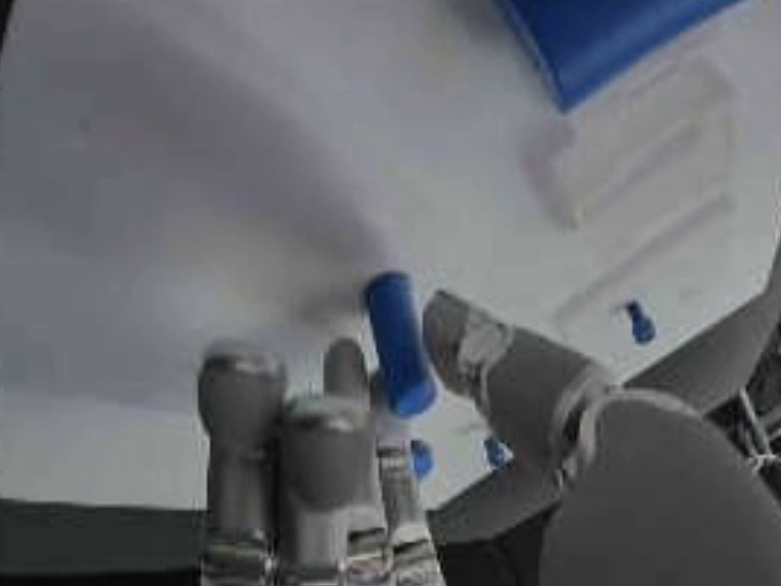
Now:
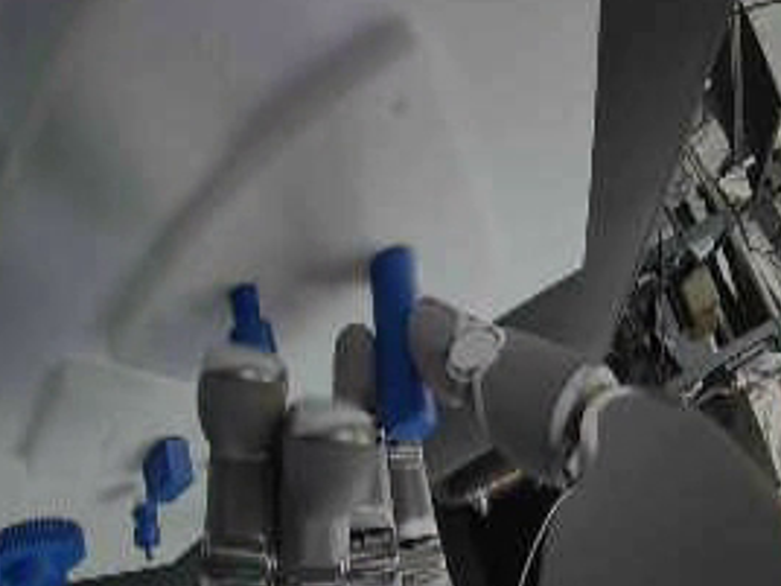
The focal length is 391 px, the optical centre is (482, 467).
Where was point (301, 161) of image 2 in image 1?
[678, 244]
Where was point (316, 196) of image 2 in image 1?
[675, 259]
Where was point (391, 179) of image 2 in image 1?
[702, 252]
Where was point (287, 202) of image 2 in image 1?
[665, 261]
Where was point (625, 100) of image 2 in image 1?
out of view
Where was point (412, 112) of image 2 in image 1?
[719, 224]
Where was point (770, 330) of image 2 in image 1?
out of view
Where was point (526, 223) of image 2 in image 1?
[742, 268]
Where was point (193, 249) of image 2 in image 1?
[624, 277]
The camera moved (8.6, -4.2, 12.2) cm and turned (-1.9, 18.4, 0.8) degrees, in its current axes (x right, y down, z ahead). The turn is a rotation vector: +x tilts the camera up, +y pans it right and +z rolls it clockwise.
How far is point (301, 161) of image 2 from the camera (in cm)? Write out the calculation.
Match in image 1: (678, 244)
Lens distortion: too large to triangulate
Estimated depth: about 7.8 cm
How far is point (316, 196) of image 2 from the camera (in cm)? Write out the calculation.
Match in image 1: (675, 259)
Lens distortion: too large to triangulate
Estimated depth: about 9.0 cm
